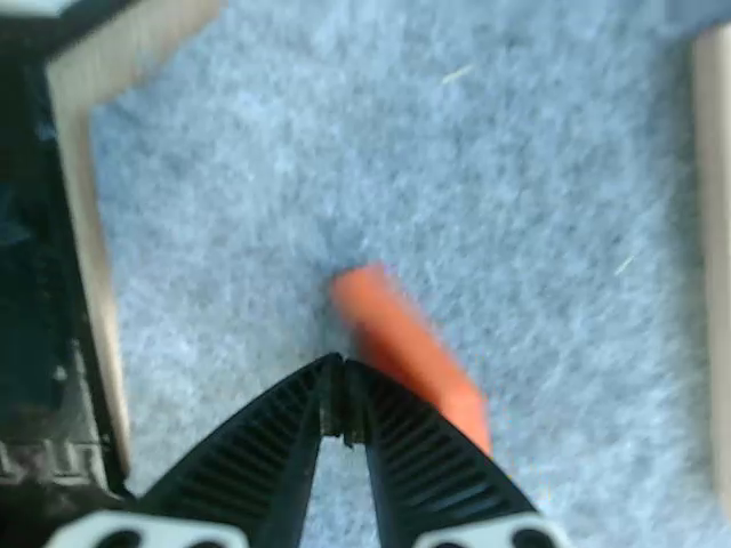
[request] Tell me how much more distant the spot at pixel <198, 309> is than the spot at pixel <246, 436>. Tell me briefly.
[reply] Just about 2.0 cm.
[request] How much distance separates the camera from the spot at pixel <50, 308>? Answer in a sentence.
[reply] The camera is 11.2 cm from the spot at pixel <50, 308>.
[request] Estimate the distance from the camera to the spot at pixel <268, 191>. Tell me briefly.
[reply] Estimated at 10.5 cm.
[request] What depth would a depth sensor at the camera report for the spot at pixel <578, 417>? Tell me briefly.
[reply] Maybe 12.5 cm.
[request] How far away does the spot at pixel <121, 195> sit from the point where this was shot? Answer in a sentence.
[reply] It's 10.5 cm away.
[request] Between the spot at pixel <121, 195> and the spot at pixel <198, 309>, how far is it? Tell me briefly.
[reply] Approximately 2.8 cm.
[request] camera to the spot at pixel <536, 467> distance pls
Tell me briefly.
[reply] Around 13.0 cm.
